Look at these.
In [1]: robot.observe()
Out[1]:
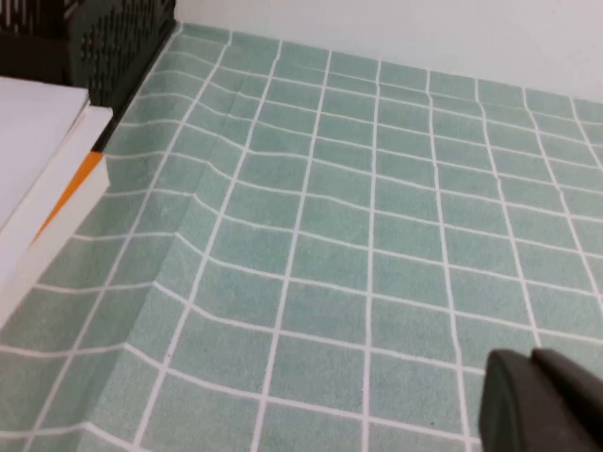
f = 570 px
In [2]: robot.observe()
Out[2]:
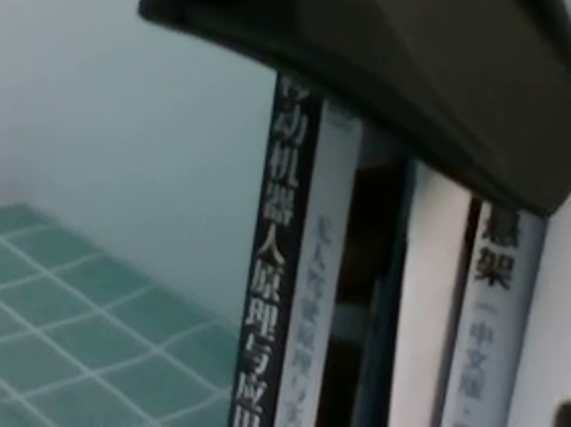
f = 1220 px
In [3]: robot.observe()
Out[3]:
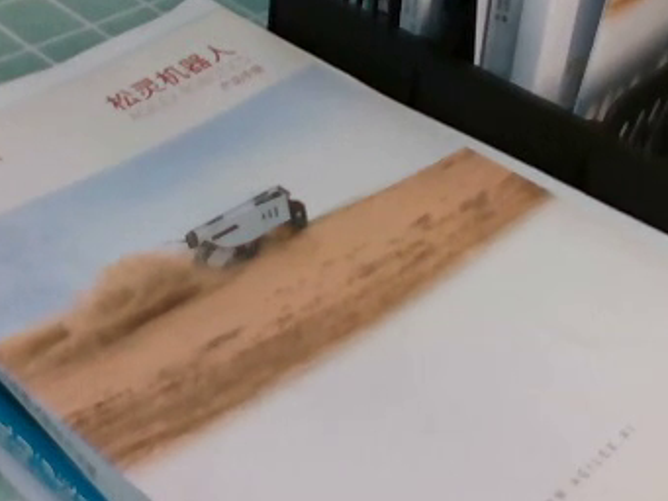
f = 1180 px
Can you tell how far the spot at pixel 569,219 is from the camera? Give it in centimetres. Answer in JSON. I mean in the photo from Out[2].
{"result_cm": 21.8}

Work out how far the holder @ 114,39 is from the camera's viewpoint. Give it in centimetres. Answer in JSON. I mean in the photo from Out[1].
{"result_cm": 36.7}

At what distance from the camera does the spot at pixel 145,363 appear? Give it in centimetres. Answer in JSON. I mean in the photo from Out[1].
{"result_cm": 26.6}

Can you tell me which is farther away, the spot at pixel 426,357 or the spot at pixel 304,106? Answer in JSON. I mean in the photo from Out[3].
{"result": "spot at pixel 304,106"}

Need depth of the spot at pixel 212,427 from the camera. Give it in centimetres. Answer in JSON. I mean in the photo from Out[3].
{"result_cm": 34.5}

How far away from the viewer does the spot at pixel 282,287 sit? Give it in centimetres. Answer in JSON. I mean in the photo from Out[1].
{"result_cm": 31.9}

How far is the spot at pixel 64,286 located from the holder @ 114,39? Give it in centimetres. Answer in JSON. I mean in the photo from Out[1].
{"result_cm": 17.1}

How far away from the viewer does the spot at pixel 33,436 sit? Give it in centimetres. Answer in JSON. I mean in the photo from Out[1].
{"result_cm": 23.1}

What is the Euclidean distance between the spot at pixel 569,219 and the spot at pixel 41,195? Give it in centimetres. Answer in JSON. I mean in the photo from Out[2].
{"result_cm": 61.9}

